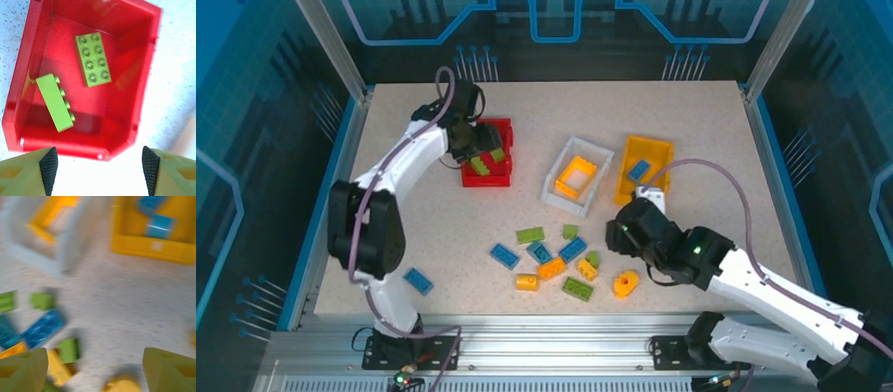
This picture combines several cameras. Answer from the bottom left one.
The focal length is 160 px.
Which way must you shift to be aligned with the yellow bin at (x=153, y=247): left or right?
Right, as far as I can tell.
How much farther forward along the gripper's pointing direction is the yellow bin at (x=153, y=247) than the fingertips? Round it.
About 0.16m along the axis.
